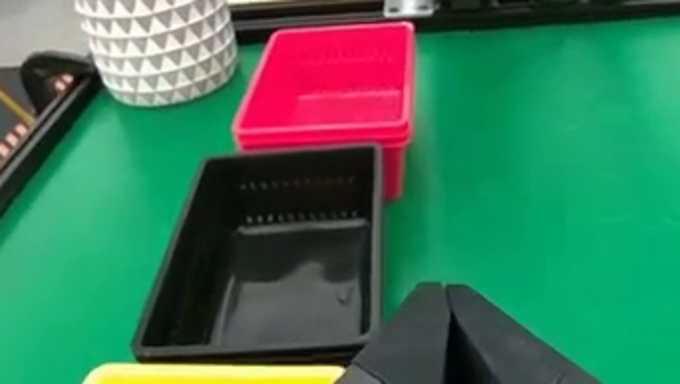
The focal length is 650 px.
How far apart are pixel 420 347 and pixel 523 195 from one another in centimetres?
38.3

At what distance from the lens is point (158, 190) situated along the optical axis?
0.51m

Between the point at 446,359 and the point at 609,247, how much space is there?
1.139ft

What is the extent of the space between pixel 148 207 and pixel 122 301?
94mm

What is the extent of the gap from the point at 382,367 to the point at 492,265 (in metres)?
0.33

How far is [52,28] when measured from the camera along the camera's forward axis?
3.07 metres

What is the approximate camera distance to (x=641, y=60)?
1.861 ft

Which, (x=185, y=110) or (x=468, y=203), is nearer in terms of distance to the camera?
(x=468, y=203)

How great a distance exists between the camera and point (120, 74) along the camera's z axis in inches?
23.20

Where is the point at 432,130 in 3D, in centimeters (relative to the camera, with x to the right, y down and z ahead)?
(7.6, -5.0, 52.4)

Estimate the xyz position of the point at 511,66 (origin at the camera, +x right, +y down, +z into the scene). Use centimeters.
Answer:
(15.9, -11.5, 58.8)

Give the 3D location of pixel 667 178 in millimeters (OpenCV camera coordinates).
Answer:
(228, -10, 435)

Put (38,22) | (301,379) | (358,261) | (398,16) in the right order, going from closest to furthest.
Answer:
(301,379) < (358,261) < (398,16) < (38,22)

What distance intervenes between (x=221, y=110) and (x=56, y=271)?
213mm

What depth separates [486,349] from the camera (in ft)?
0.26

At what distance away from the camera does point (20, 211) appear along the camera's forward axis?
508mm

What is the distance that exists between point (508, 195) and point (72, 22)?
310.4 cm

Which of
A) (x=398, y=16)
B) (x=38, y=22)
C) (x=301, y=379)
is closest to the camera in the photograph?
(x=301, y=379)

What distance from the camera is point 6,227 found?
49.4 centimetres

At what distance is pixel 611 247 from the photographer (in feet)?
1.28

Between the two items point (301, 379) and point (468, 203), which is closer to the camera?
point (301, 379)

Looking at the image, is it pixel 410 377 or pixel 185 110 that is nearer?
pixel 410 377

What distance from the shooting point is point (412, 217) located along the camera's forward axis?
0.44 meters
